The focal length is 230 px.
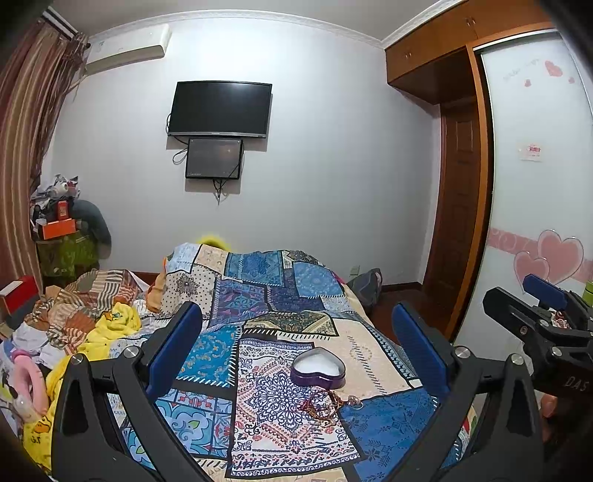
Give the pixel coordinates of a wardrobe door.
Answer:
(537,185)

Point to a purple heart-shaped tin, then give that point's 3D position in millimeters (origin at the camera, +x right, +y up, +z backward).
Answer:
(318, 368), at (40, -246, -384)

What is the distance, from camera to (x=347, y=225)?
6.195ft

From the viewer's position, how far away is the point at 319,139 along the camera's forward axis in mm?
1658

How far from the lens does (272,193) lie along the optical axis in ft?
5.489

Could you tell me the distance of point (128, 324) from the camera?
55.3 centimetres

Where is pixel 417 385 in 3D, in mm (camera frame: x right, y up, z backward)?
(240, -294, -340)

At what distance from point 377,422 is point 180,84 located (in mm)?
1978

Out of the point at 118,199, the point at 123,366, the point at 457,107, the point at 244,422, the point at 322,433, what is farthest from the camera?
the point at 457,107

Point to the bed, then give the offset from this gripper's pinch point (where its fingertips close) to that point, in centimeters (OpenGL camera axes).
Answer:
(374, 356), offset (17.8, -23.4, -32.0)

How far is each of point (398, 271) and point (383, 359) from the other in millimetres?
1925

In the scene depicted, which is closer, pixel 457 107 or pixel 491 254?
pixel 491 254

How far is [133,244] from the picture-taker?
147.0 centimetres

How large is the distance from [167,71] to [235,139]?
908 millimetres

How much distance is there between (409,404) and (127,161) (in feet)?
6.650

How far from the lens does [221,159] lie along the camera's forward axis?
1.453 meters

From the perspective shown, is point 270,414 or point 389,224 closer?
point 270,414

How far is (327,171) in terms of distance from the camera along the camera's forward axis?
173.2 cm

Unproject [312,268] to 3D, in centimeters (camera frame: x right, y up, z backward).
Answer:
(7.0, -13.5, -102.5)

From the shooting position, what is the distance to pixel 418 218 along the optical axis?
2.069 meters
